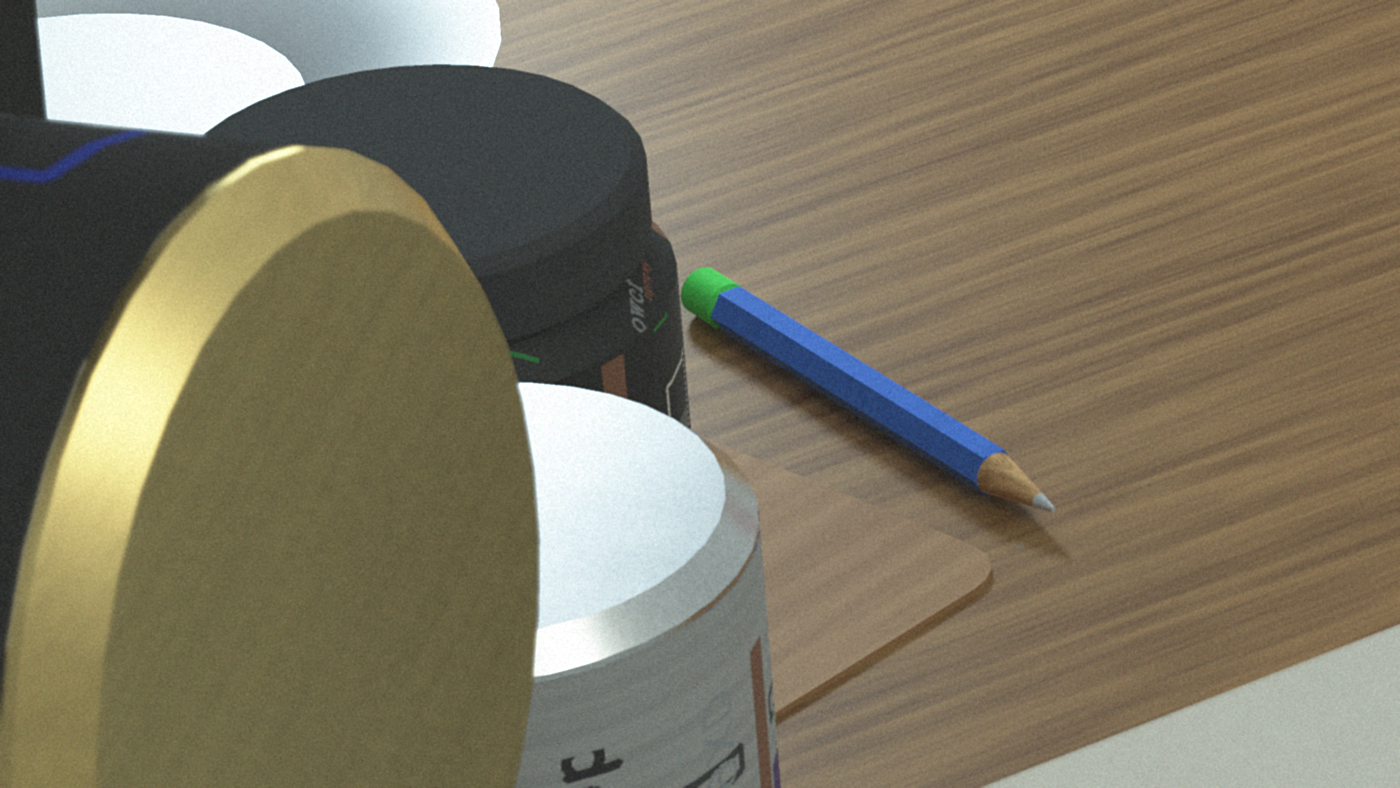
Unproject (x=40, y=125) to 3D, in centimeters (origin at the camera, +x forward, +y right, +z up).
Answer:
(44.1, -4.7, 1.9)

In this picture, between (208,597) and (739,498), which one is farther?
(739,498)

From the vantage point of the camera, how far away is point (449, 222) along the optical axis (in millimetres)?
882

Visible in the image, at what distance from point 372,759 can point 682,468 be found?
1.153 feet

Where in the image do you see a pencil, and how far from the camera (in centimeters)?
(858, 388), 102.5 centimeters

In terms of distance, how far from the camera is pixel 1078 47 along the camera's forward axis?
1.15 m

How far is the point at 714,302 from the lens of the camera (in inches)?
41.62

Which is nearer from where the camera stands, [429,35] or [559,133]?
[559,133]

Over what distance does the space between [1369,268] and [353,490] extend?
0.64 metres

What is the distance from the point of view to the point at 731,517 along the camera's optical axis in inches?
30.91

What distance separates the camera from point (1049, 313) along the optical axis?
3.471 feet

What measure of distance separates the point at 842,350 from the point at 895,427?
0.02m

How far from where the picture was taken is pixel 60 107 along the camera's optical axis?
114.7 cm

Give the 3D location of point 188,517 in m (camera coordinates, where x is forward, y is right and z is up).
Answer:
(0.416, -0.034, -0.008)

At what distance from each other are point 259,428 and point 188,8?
76.1 cm

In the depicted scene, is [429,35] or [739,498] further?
[429,35]

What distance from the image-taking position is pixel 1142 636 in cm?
96.3

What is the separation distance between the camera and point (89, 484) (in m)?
0.41
